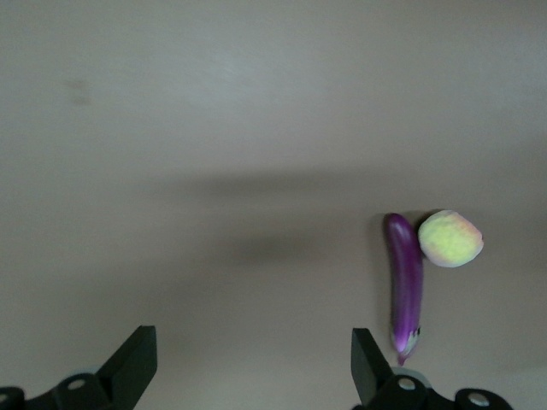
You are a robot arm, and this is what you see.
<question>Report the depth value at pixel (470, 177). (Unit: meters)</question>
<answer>Its depth is about 0.464 m.</answer>
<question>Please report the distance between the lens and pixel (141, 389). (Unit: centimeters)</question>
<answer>The depth is 13.3 cm.</answer>
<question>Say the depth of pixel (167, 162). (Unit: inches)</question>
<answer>Somewhere near 16.6 in.</answer>
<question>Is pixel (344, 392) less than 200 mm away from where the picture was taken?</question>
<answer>nope</answer>
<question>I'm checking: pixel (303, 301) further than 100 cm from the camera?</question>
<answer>nope</answer>
